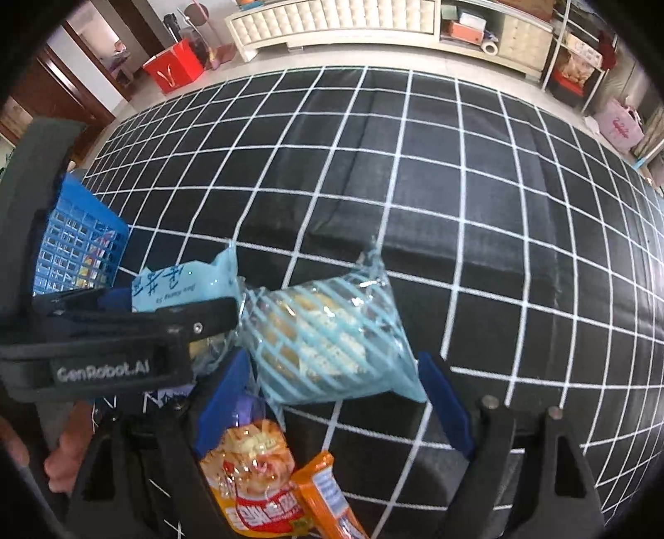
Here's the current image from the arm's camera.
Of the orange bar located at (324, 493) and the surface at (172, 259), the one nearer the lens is the orange bar located at (324, 493).
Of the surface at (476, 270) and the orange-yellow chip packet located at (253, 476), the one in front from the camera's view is the orange-yellow chip packet located at (253, 476).
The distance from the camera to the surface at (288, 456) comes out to 5 in.
